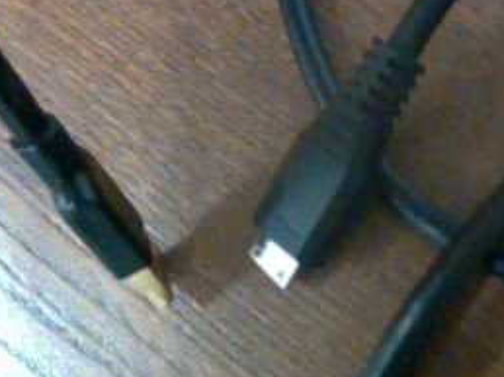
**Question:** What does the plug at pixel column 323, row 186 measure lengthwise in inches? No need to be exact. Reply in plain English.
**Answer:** The object referred to as the plug at pixel column 323, row 186 is roughly 2 inches long.

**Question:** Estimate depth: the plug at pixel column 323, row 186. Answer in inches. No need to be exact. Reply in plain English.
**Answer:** As far as I can tell, the plug at pixel column 323, row 186 is 4 inches from the camera.

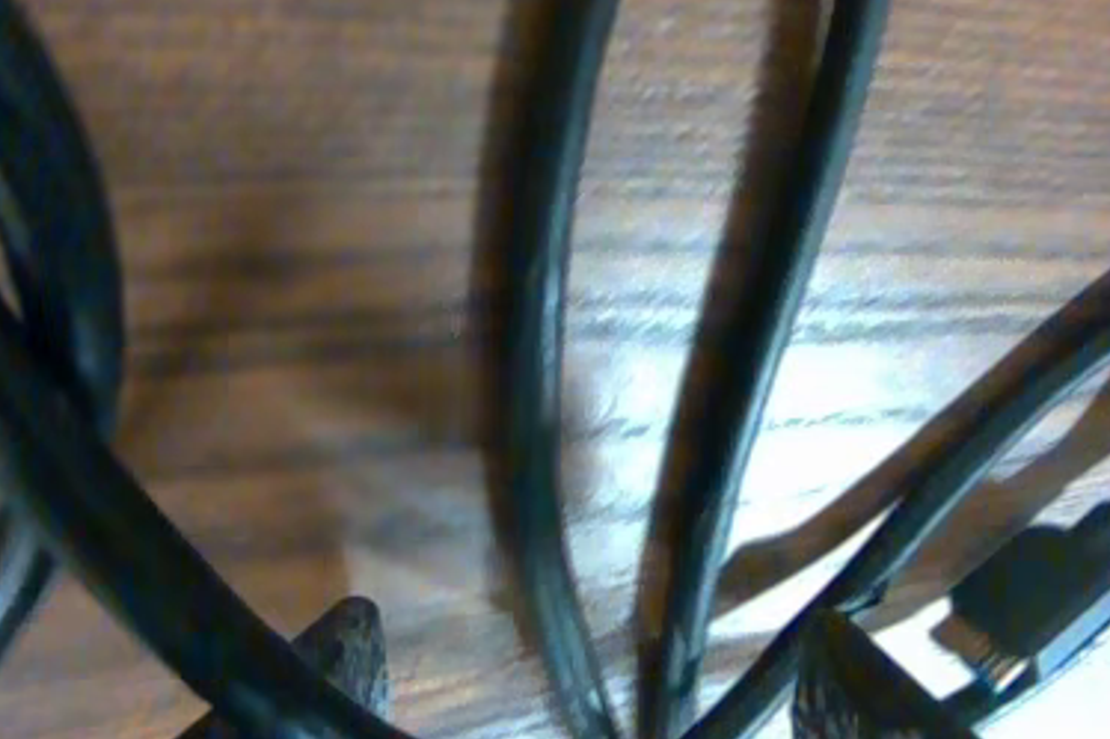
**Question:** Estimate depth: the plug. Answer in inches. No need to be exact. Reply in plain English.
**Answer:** As far as I can tell, the plug is 5 inches from the camera.

